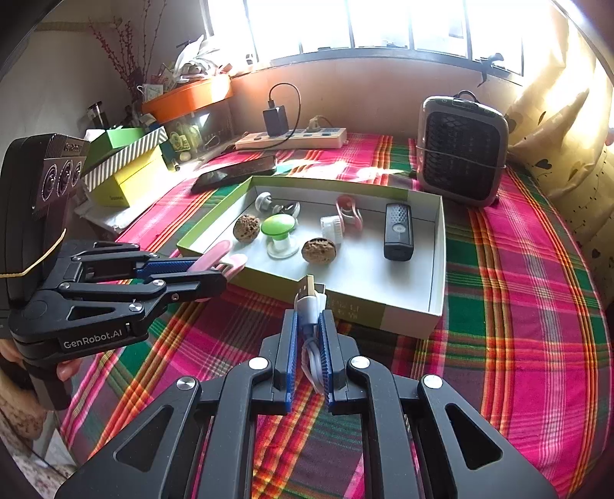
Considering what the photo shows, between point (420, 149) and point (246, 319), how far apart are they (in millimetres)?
279

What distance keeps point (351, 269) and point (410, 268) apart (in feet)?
0.177

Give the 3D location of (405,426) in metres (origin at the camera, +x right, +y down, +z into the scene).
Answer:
(0.027, 0.046, 0.048)

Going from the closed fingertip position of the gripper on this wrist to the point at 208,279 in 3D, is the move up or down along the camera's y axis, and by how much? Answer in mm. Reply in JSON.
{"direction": "up", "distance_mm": 23}

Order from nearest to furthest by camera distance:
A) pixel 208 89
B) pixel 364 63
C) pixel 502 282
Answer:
pixel 502 282
pixel 364 63
pixel 208 89

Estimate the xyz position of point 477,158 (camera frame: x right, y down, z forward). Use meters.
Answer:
(0.198, -0.114, 0.201)

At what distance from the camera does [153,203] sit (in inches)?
16.10

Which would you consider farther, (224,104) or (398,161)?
(224,104)

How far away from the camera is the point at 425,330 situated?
0.141 metres

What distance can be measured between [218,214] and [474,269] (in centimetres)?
28.4

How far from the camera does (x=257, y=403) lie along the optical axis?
0.213 feet

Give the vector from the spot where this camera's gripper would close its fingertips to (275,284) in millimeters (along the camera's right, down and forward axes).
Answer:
(-23, -16, 46)

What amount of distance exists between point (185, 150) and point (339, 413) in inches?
28.24

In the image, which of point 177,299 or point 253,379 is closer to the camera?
point 253,379

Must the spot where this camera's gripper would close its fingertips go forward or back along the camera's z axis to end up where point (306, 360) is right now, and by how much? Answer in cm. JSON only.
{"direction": "back", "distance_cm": 2.5}

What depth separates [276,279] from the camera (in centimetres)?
17.0

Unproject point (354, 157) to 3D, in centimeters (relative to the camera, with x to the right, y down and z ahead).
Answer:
(8.7, -17.8, 39.0)

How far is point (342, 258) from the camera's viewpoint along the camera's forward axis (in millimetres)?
219

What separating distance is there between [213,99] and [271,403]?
68.0 centimetres

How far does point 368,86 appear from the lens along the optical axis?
434mm

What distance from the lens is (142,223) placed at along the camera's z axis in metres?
0.350

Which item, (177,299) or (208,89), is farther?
(208,89)

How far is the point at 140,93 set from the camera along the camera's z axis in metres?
0.521

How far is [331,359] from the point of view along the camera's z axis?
80 mm

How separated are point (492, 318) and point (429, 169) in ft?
0.632

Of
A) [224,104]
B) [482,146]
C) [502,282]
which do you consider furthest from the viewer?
[224,104]

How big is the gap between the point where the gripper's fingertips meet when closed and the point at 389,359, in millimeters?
70
